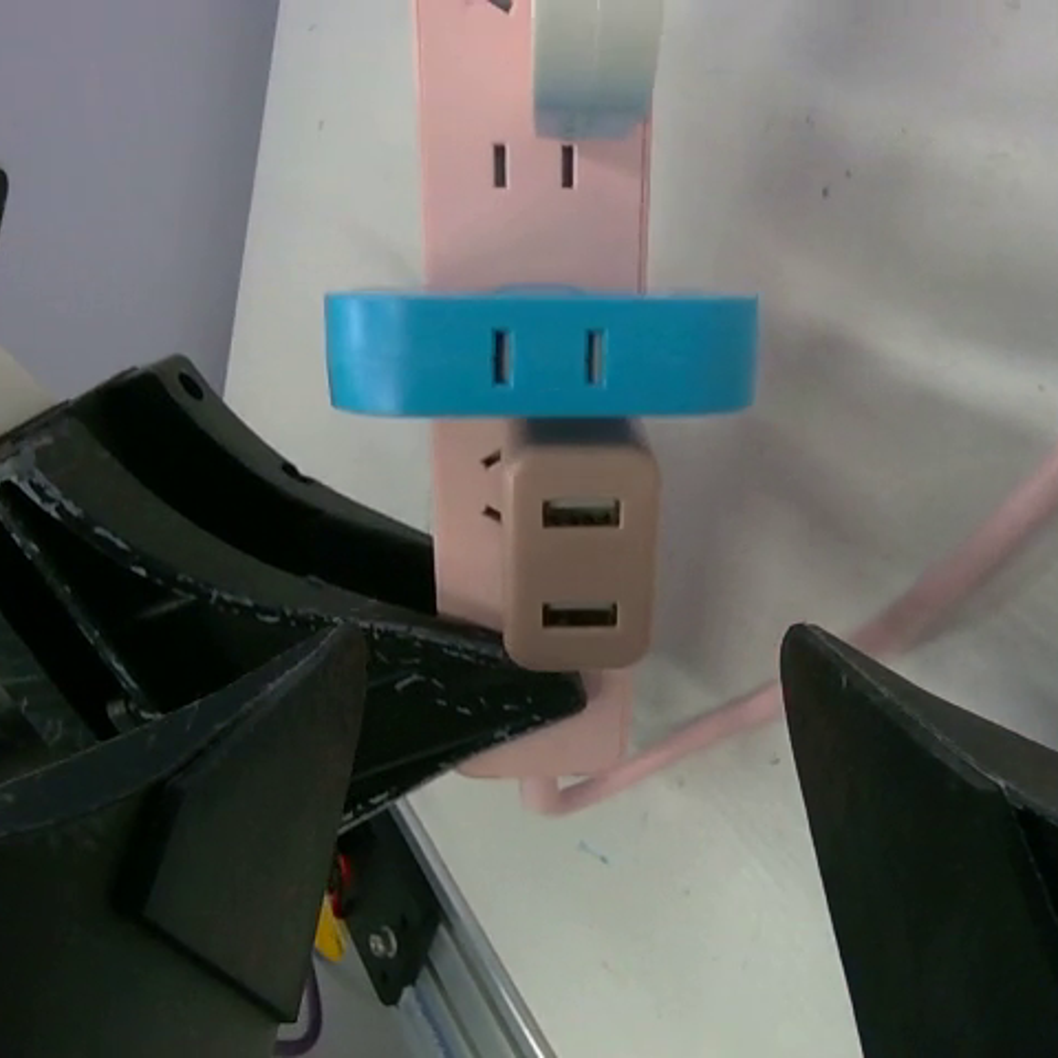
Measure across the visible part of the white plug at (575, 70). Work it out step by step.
True size: about 1.7 cm
Edges: (532, 70), (655, 70)
Apparent size = 655 - 532 = 123 px
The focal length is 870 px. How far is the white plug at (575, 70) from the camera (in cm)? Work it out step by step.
Distance = focal length * true size / apparent size = 870 * 1.7 / 123 = 12.0 cm
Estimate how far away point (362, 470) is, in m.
0.403
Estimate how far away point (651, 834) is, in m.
0.262
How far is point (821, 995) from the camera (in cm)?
21.6
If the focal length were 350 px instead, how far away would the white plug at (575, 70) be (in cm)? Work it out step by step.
Distance = focal length * true size / apparent size = 350 * 1.7 / 123 = 4.8 cm
